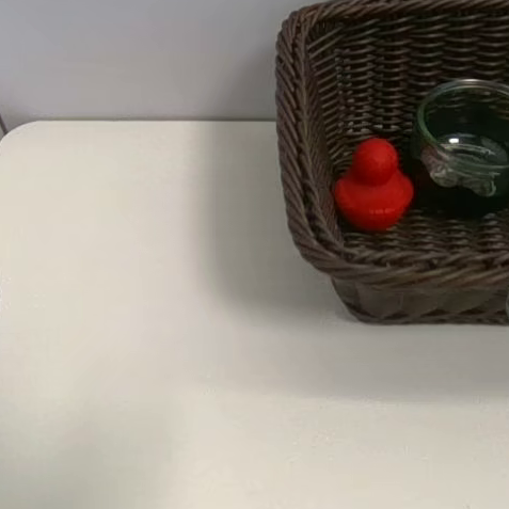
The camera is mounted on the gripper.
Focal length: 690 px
Sliding the red rubber duck straight sideways out of the frame, which way is the longer trip, left or right? -> left
If you covered the half of the photo that does show the red rubber duck, which half would stay visible, left or right? -> left
